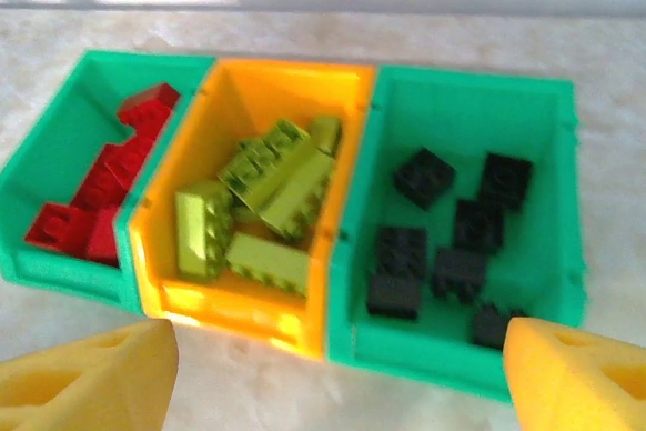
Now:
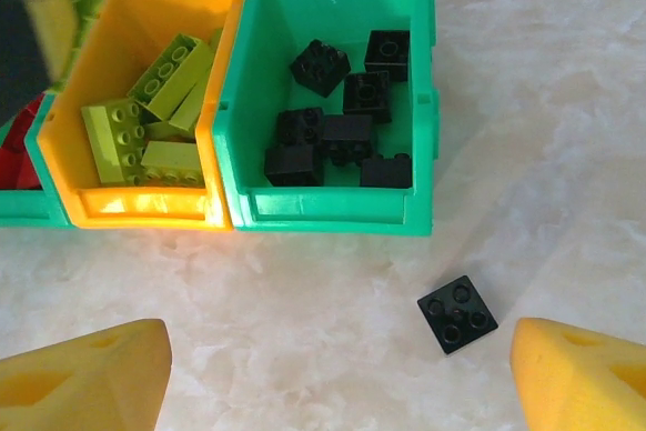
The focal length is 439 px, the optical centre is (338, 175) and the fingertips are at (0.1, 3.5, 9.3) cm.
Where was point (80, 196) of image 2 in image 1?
[160, 287]
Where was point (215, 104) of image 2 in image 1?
[334, 230]
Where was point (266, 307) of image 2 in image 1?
out of view
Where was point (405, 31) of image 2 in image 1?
[526, 161]
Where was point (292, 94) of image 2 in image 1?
[389, 202]
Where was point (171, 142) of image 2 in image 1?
[260, 239]
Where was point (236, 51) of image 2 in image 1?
[359, 171]
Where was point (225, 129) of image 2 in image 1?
[345, 262]
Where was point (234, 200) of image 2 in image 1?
[335, 333]
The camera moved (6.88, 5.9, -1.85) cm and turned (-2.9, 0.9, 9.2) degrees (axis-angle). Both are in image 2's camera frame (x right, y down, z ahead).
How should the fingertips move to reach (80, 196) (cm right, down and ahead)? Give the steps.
Same point in image 1: (160, 287)
Lens distortion: small
With the camera's turn undone = (160, 287) rotated by (2.9, -0.9, -9.2) degrees = (173, 292)
Shift in y = 292 - 196 = 96 px
Pixels from centre = 292 - 175 = 117 px
Depth = (focal length * move down - pixels from centre * move ahead) / shift = (439 * 5.9 - 117 * (-1.85)) / 96 = (2590.1 - (-216.45)) / 96 = 2806.55 / 96 = 29.2 cm
Right of the camera ≈ -17.4 cm
Down from the camera ≈ 1.4 cm
Offset = (right, down, depth) - fingertips = (-17.4, 1.4, 29.2) - (0.1, 3.5, 9.3) = (-17.5, -2.1, 19.9) cm
Between the fingers? no
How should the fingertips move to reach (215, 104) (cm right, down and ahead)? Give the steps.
Same point in image 1: (334, 230)
Lens distortion: small
With the camera's turn undone = (334, 230) rotated by (2.9, -0.9, -9.2) degrees = (334, 208)
Shift in x = 334 - 215 = 119 px
Pixels from centre = 334 - 338 = -4 px
Depth = (focal length * move right - pixels from centre * move ahead) / shift = (439 * 6.88 - (-4) * (-1.85)) / 119 = (3020.32 - 7.4) / 119 = 3012.92 / 119 = 25.3 cm
Right of the camera = (x - centre x) * depth / focal length = (215 - 338) * 25.3 / 439 = -7.1 cm
Down from the camera = (y - centre y) * depth / focal length = (104 - 175) * 25.3 / 439 = -4.1 cm
Offset = (right, down, depth) - fingertips = (-7.1, -4.1, 25.3) - (0.1, 3.5, 9.3) = (-7.2, -7.6, 16.0) cm
Between the fingers? no
